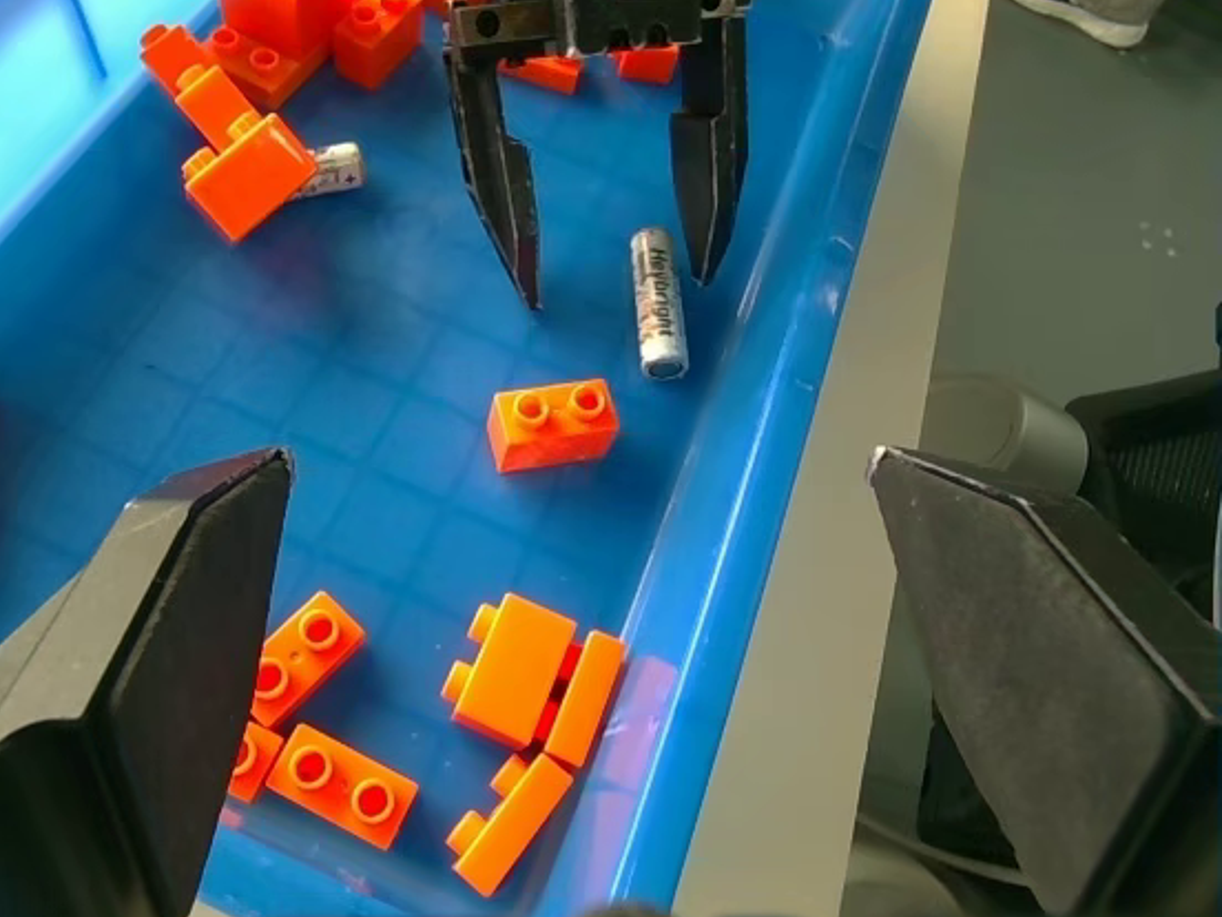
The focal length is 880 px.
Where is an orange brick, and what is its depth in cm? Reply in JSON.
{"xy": [324, 776], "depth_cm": 17.7}
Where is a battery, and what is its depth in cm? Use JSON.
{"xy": [654, 253], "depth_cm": 24.9}
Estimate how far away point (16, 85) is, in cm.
22.2
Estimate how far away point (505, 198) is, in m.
0.230
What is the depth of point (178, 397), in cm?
22.4
